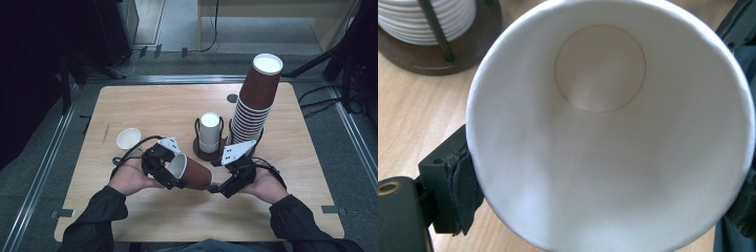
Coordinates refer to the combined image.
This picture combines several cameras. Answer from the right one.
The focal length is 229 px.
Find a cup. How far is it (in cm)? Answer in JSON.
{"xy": [606, 130], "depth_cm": 13.5}
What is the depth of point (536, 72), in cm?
10.2
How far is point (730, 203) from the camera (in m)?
0.069
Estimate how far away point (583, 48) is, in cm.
13.2
